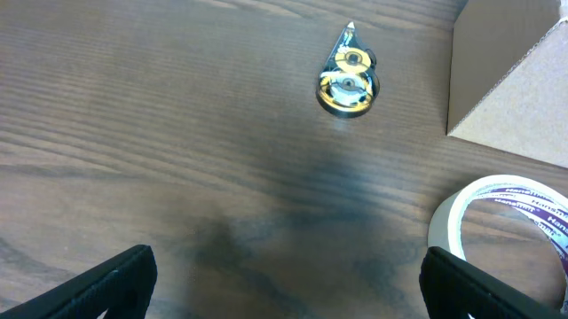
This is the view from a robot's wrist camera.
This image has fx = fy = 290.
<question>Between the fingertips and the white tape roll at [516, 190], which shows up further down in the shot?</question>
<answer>The fingertips are further down in the shot.</answer>
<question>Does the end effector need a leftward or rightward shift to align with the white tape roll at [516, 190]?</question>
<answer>Right, that's it.</answer>
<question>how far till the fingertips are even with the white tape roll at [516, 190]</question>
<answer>Approximately 7.8 cm.</answer>
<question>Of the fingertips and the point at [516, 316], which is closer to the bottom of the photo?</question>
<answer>The point at [516, 316] is closer to the bottom edge than the fingertips.</answer>
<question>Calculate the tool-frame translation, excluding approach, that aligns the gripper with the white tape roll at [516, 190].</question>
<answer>Go 14.1 cm right and 2.2 cm down.</answer>
